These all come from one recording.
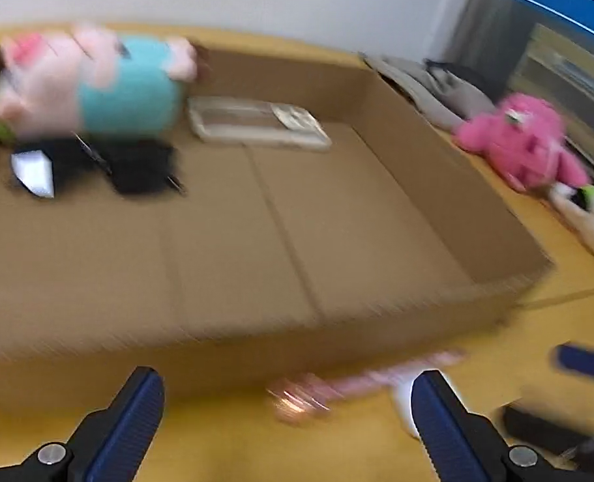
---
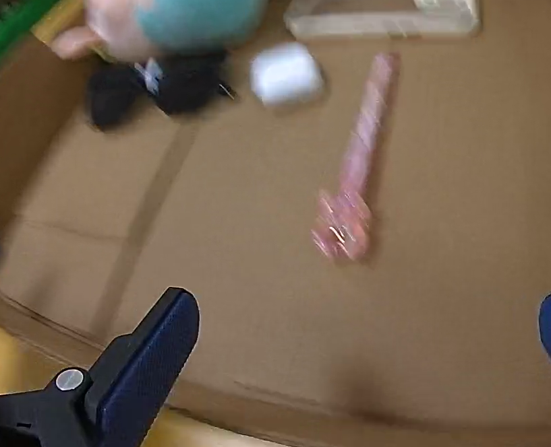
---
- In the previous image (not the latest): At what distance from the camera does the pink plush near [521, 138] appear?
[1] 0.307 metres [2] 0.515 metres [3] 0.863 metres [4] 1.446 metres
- 2
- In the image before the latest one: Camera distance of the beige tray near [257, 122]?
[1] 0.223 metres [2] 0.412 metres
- 2
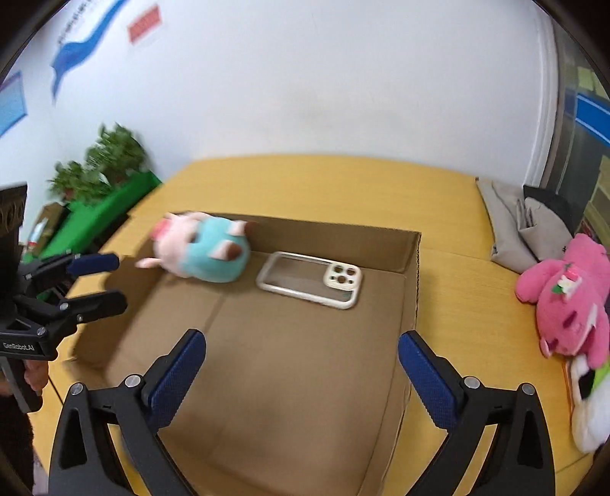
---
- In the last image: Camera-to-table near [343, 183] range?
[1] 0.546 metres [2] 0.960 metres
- 1
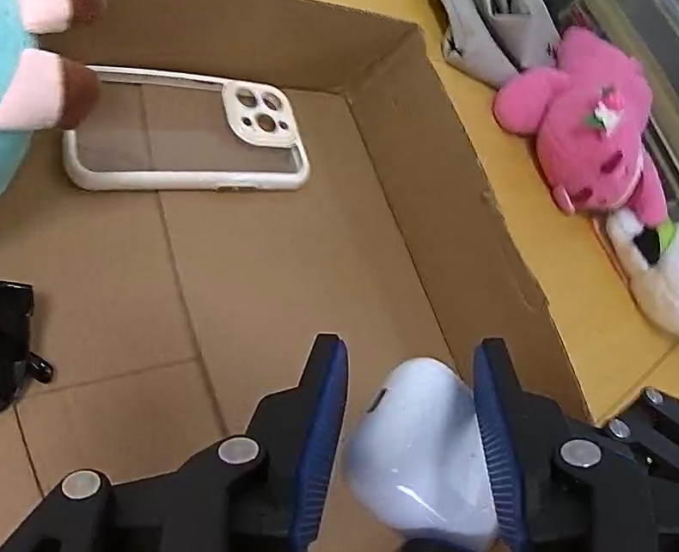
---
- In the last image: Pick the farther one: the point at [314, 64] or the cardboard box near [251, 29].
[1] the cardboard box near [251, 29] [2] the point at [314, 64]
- 2
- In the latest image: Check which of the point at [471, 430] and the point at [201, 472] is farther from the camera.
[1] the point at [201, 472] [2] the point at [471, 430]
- 2
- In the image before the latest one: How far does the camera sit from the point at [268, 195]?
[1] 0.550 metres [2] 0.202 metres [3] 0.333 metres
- 1
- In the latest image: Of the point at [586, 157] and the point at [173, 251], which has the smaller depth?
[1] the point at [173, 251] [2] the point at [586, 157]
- 1
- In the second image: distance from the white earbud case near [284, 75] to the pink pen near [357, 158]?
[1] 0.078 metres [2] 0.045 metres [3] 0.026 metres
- 1
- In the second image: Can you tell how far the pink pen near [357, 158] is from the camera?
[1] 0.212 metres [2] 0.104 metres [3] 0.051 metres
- 1
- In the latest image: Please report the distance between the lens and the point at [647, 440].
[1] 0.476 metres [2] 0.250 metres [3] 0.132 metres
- 3
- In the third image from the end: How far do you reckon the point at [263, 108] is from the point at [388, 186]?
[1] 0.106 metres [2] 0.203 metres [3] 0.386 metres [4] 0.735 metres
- 1
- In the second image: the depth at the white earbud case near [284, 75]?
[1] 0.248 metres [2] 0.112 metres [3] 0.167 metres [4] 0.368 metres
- 1
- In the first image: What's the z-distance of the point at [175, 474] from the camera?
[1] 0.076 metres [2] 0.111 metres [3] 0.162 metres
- 3
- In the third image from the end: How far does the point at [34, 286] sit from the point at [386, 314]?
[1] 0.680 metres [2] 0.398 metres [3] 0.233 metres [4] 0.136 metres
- 3
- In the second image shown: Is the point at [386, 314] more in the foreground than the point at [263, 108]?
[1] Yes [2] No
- 1
